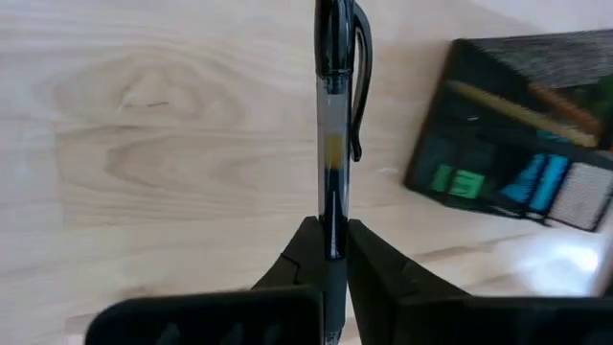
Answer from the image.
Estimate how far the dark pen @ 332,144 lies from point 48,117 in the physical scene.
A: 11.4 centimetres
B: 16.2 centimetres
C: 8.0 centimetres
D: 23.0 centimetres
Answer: A
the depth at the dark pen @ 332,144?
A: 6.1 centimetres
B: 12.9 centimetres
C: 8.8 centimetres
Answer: C
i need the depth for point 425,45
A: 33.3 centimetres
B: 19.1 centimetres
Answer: B
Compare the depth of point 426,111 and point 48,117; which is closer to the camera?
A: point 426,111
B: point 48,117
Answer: B
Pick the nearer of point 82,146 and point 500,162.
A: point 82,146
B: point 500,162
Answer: A
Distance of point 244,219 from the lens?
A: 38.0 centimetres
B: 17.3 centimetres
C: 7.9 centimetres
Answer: B
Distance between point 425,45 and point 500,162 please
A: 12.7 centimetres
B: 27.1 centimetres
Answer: A
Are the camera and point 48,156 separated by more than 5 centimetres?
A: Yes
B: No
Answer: A
